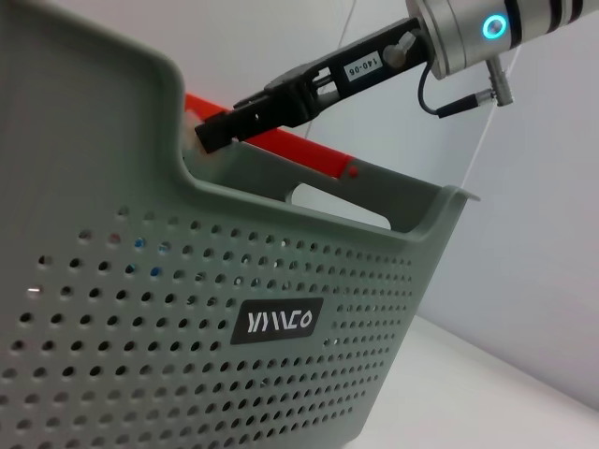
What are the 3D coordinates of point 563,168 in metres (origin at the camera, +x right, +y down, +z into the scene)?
(0.389, -0.085, 0.828)

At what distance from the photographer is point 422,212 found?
1.395ft

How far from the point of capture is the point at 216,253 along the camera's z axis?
229mm

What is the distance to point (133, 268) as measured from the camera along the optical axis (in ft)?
0.675

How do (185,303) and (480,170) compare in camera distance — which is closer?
(185,303)

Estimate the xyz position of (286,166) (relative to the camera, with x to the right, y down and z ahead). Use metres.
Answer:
(-0.006, -0.055, 0.514)

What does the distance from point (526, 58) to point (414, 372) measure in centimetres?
53.0

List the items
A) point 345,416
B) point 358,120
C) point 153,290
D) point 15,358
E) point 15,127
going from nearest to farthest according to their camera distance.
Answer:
point 15,127
point 15,358
point 153,290
point 345,416
point 358,120

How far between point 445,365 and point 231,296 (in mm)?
524

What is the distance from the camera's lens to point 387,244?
316 mm

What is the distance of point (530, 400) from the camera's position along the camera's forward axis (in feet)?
2.245

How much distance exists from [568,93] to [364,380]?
655 mm

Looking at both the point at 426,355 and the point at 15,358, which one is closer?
the point at 15,358

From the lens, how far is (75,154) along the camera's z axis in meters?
0.177

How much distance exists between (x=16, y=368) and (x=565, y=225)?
2.604 ft

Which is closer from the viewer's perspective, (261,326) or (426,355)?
(261,326)

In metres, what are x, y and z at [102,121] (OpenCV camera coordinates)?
(-0.059, -0.033, 0.178)

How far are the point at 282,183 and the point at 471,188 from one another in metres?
0.486

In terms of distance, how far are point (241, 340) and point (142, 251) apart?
7.3 cm

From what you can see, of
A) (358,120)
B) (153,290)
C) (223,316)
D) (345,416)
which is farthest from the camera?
(358,120)

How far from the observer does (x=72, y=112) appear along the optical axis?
0.171m

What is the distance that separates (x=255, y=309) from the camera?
0.838ft

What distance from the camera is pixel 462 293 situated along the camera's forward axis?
89.9 cm
